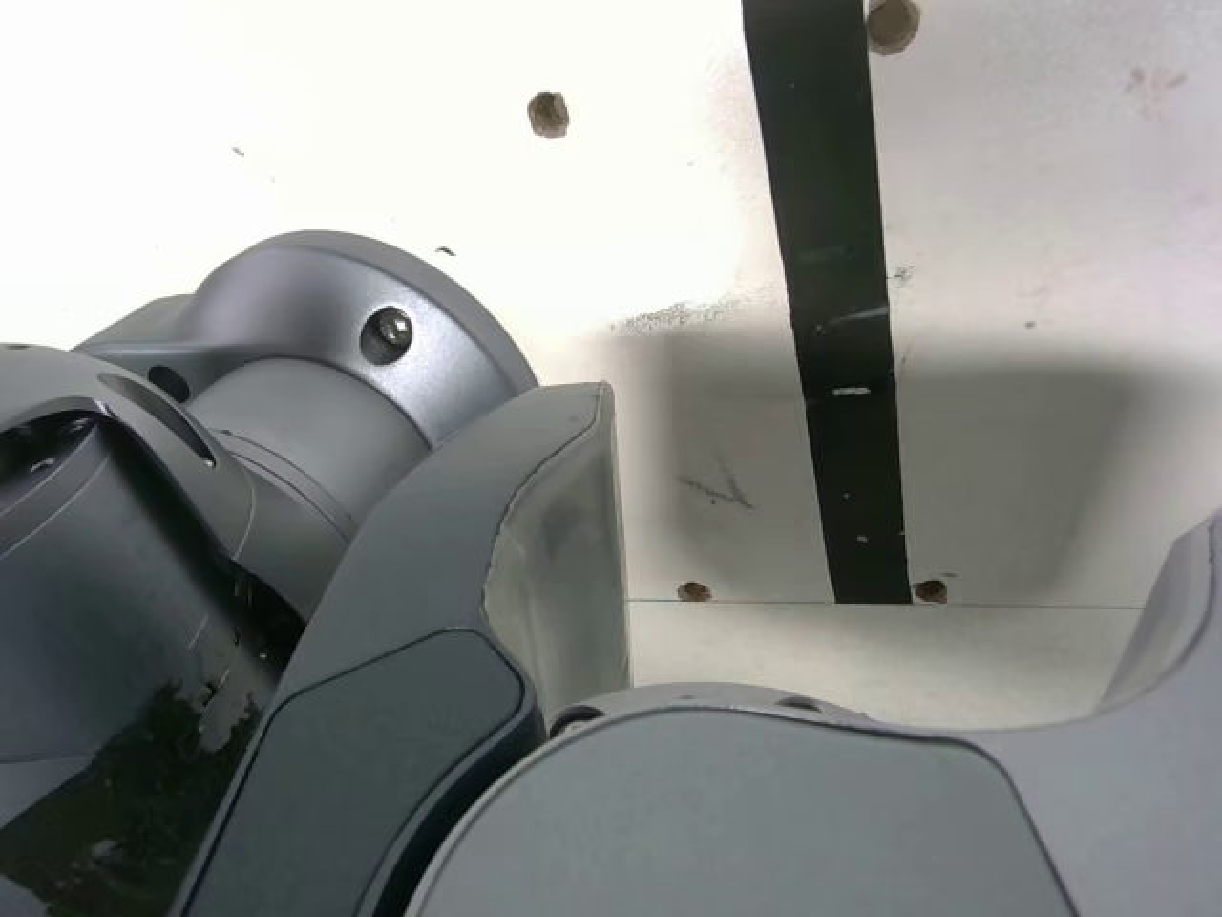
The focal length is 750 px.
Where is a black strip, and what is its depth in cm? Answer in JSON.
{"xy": [804, 42], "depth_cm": 12.9}
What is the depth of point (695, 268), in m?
0.16
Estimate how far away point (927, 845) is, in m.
0.05
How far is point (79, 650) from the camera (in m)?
0.11
